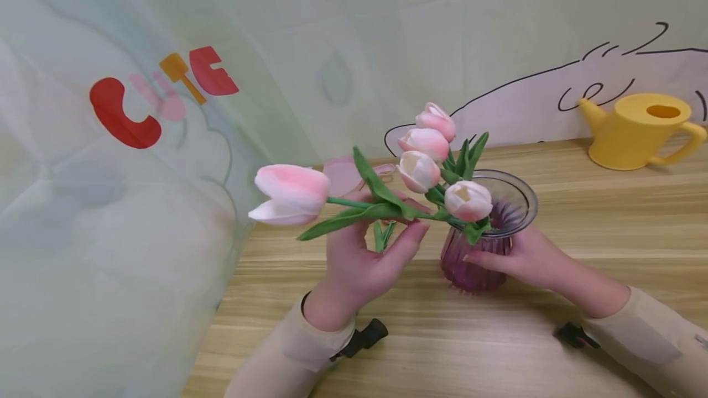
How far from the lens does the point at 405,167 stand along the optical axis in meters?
0.234

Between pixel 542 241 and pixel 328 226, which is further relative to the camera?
pixel 542 241

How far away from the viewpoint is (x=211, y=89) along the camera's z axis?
54.6 centimetres

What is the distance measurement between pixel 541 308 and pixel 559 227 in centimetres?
16.4

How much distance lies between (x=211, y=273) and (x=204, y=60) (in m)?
0.443

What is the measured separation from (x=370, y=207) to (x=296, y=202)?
0.058 m

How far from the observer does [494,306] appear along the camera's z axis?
1.379ft

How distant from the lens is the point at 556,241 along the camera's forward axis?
0.462m

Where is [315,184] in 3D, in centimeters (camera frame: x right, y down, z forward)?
(-2.9, -1.0, 16.0)

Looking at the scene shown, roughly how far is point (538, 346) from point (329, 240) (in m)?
0.355

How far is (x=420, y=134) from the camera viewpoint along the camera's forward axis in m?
0.238

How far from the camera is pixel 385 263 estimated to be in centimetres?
23.5

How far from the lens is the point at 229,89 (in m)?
0.554

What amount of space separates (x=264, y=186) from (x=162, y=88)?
430 millimetres

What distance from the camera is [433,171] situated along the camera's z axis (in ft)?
0.745

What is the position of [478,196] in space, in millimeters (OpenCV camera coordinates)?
(78, -2, 186)

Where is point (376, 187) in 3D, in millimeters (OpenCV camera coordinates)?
(9, -9, 199)

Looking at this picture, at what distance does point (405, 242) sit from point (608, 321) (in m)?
0.266

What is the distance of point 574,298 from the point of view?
1.038ft
